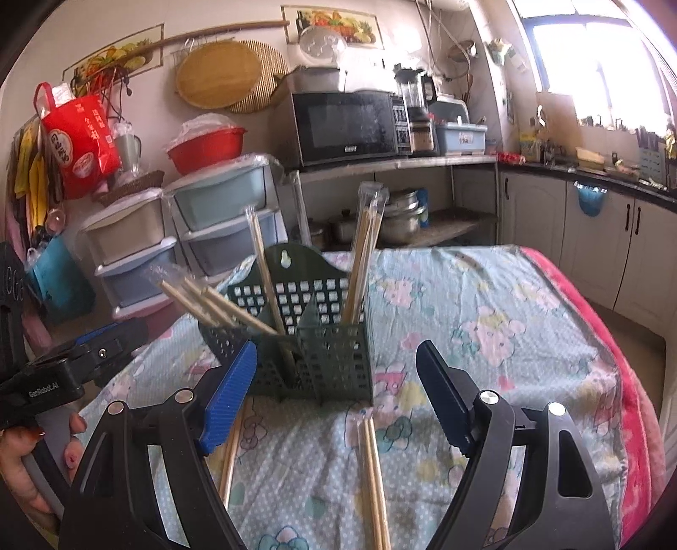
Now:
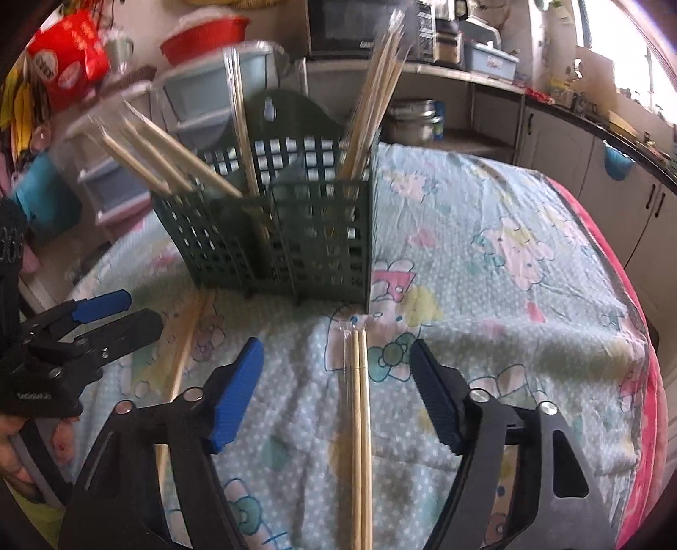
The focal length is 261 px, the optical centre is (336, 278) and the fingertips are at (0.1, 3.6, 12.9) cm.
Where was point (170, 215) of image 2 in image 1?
[215, 342]
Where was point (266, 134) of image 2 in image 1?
[284, 278]
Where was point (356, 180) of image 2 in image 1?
[355, 323]
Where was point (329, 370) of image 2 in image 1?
[348, 448]
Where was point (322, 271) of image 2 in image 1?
[337, 381]
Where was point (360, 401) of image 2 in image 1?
[372, 465]
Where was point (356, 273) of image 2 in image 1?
[361, 380]
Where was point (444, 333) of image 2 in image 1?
[429, 413]
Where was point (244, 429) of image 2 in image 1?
[290, 492]
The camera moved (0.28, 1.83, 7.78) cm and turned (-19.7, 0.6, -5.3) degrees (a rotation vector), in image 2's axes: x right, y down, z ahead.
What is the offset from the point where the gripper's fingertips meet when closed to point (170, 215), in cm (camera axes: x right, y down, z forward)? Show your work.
Same point in image 1: (215, 342)
Lens distortion: too large to triangulate
Estimated depth ≈ 17.3 cm
Right of the camera ≈ -13.2 cm
Down from the camera ≈ -5.0 cm
From the fingertips = (right, down, depth) - fingertips = (-13.2, -5.0, 17.3) - (0.1, 3.6, 12.9) = (-13.3, -8.6, 4.4) cm
Would closing now pinch that exact spot? no
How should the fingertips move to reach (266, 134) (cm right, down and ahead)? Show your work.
Same point in image 1: (284, 278)
Lens distortion: too large to triangulate
Estimated depth ≈ 18.5 cm
Right of the camera ≈ -5.7 cm
Down from the camera ≈ -11.8 cm
From the fingertips = (right, down, depth) - fingertips = (-5.7, -11.8, 18.5) - (0.1, 3.6, 12.9) = (-5.8, -15.4, 5.6) cm
Would closing now pinch that exact spot? no
